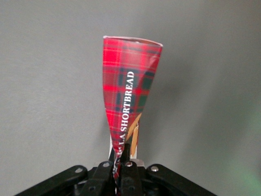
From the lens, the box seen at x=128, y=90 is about 107 millimeters away.
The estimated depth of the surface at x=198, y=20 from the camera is 285 millimeters.
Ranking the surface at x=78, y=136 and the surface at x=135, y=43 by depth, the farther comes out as the surface at x=78, y=136.
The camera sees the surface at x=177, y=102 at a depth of 301 millimeters.
